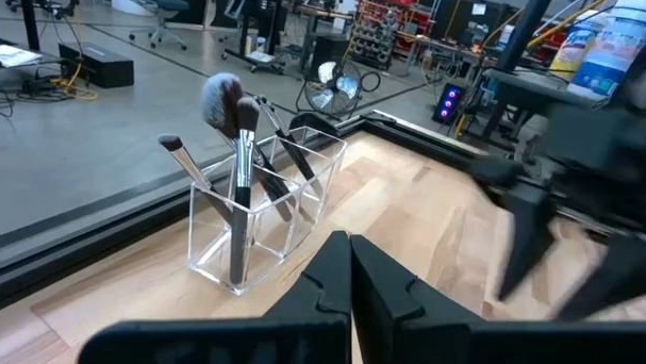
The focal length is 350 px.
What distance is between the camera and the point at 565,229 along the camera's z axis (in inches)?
19.65

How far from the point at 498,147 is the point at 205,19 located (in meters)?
3.718

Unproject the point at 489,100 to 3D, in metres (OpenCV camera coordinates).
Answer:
(0.439, -0.215, 0.913)

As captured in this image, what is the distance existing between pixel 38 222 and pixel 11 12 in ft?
11.459

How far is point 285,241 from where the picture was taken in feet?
1.075

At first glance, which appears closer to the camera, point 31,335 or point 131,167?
point 31,335

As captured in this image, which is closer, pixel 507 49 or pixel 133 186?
pixel 507 49

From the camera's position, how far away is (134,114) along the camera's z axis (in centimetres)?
239.9

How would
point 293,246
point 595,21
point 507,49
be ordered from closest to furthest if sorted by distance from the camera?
point 293,246, point 507,49, point 595,21

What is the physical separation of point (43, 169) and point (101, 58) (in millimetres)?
1353

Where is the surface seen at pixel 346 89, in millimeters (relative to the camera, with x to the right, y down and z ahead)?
(207, -816, 3078)

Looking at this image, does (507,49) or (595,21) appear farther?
(595,21)

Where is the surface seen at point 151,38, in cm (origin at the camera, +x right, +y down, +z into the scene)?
(-198.2, -165.4, 397.5)

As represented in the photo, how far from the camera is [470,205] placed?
49.0cm

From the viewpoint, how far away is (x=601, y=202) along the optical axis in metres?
0.218

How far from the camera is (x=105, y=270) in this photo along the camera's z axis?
0.251 m

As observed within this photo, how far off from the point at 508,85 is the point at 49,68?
314.1cm

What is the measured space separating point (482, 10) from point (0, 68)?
4.954m

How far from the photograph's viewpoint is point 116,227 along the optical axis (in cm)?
26.8

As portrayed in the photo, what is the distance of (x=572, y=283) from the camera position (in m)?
0.383

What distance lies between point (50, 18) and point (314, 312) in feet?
14.728

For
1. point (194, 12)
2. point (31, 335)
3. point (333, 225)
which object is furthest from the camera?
point (194, 12)

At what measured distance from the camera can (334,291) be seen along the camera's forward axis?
0.068 meters
